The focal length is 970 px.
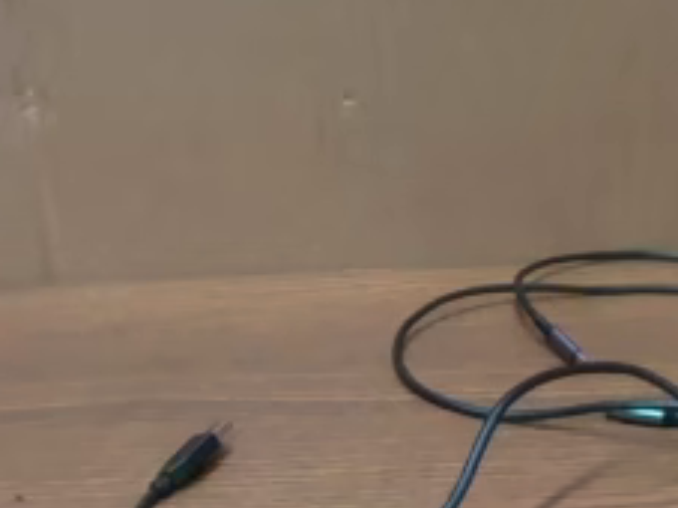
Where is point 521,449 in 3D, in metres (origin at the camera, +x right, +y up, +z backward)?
(0.085, -0.091, -0.442)

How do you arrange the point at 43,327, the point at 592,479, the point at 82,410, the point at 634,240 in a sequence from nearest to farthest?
the point at 592,479, the point at 82,410, the point at 43,327, the point at 634,240

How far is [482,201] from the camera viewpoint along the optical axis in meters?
0.625

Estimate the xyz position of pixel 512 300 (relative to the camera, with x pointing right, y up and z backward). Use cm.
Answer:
(10.7, -2.9, -58.9)

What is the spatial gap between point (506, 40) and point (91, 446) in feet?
1.095

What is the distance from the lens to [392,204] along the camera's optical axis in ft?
2.055

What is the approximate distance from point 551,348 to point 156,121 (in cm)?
27.5

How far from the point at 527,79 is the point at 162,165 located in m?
0.232

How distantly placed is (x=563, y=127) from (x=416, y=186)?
100 mm

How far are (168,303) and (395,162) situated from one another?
6.55 inches

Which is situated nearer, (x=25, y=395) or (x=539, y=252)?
(x=25, y=395)

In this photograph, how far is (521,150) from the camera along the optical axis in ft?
2.008

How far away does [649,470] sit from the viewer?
42.1cm

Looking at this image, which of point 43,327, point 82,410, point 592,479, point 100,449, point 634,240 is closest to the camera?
point 592,479

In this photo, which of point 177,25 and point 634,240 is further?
point 634,240

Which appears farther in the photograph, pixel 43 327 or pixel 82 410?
pixel 43 327

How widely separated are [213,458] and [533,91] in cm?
30.4

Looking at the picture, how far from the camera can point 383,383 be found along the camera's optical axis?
50.4cm

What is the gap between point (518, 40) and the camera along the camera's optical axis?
586 millimetres

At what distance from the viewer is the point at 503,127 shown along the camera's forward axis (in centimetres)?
60.6

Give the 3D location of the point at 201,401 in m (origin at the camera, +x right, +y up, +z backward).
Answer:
(-0.069, -0.076, -0.497)

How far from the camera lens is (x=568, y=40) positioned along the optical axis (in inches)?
23.07

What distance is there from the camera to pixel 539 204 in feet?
2.053
